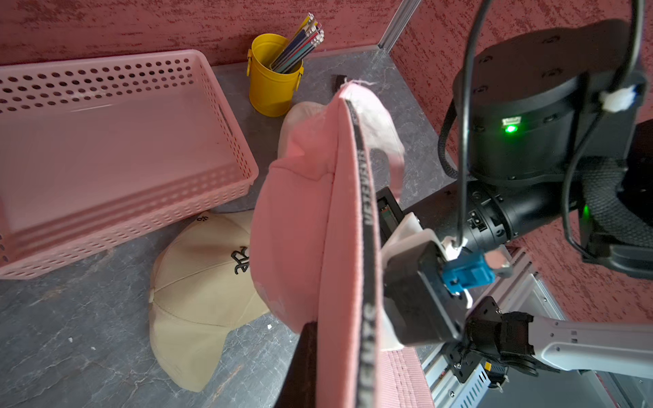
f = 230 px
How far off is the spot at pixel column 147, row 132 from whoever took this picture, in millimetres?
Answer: 411 millimetres.
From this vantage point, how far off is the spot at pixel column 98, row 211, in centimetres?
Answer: 35.4 centimetres.
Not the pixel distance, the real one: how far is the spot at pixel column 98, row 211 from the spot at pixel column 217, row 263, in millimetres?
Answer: 217 millimetres.
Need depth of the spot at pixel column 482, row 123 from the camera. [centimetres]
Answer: 13.3 centimetres.
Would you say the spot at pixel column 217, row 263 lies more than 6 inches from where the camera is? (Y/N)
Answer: Y.
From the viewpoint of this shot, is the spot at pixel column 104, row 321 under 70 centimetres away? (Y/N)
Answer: Y.
